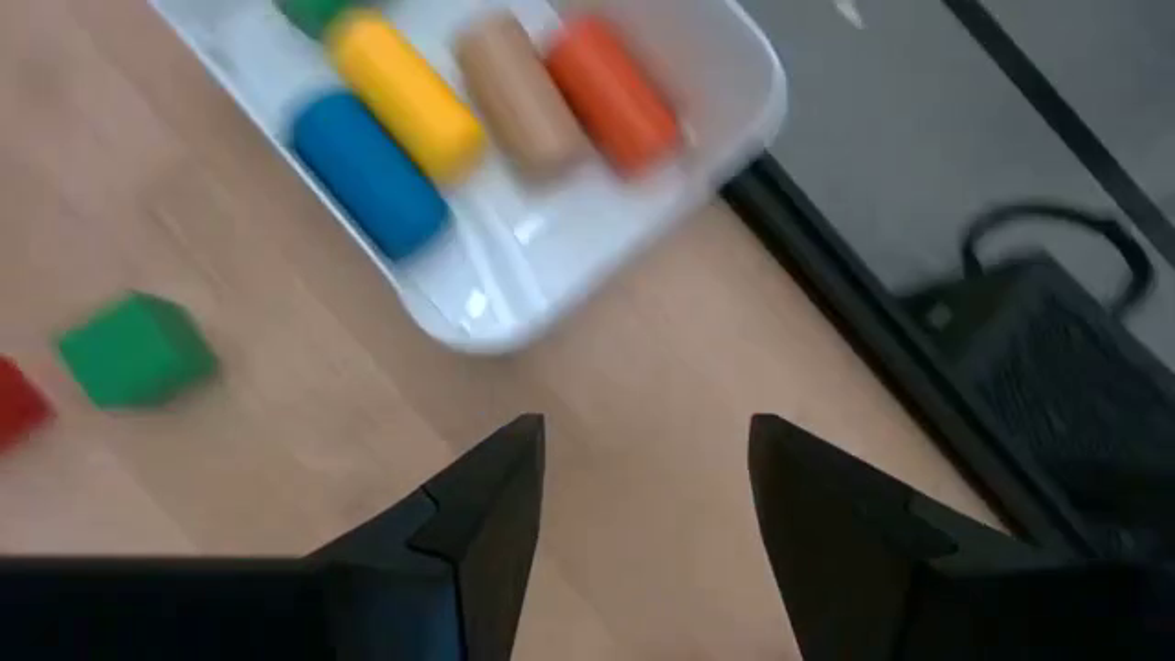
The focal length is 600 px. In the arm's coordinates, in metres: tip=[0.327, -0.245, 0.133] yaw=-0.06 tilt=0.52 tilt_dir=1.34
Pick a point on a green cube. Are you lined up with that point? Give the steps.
Green cube: at (134, 349)
Where the gripper would land: (582, 432)
Gap right in the image ≈ -0.156 m
Gap up in the image ≈ 0.028 m
Image right, in the arm's axes = (cos(yaw), sin(yaw)) = (cos(-0.06), sin(-0.06)) = (0.998, -0.060)
Image up, in the arm's axes = (-sin(yaw), cos(yaw)) = (0.060, 0.998)
Move = gap right × image right + gap up × image up = -0.156 × (0.998, -0.060) + 0.028 × (0.060, 0.998) = (-0.154, 0.037) m
New position = tip + move = (0.327, -0.245) + (-0.154, 0.037) = (0.173, -0.208) m
Distance to move = √((-0.154)² + 0.037²) = 0.158 m
Lined up (within 0.02 m)? 0.158 ≥ 0.02, so no
